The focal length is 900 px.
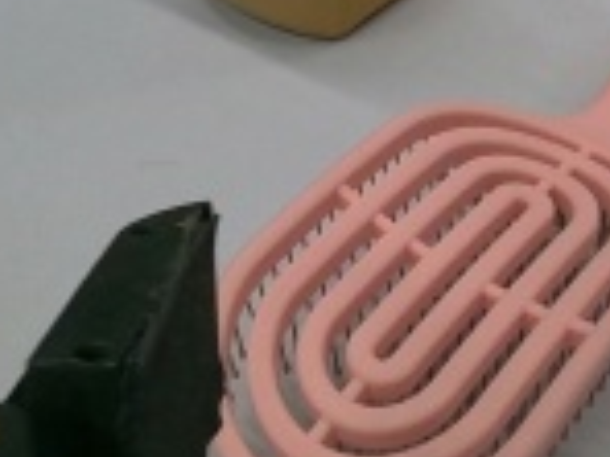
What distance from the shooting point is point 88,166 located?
26.7 centimetres

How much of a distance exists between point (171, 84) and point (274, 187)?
62 mm

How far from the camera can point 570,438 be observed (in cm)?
18.7

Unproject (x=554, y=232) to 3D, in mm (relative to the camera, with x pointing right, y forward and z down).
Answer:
(53, 186, 1)

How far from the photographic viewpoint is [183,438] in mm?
87

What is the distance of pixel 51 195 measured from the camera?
0.855ft

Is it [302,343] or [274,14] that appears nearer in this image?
[302,343]

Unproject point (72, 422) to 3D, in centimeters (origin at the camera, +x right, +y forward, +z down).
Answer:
(-1.9, 7.4, 1.6)

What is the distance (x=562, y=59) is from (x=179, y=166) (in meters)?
0.12

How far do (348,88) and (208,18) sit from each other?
0.221 feet

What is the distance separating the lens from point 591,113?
22.5 centimetres

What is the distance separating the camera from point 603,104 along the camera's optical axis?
0.743 ft

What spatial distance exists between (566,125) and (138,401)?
163 mm

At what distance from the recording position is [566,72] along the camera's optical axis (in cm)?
27.2

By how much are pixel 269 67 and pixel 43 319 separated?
0.11 meters

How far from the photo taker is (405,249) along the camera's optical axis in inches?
7.26

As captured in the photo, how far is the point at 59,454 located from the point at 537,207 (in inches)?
5.25

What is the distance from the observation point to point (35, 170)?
0.883ft

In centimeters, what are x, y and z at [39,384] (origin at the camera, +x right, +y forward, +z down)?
(-2.2, 7.5, 1.3)
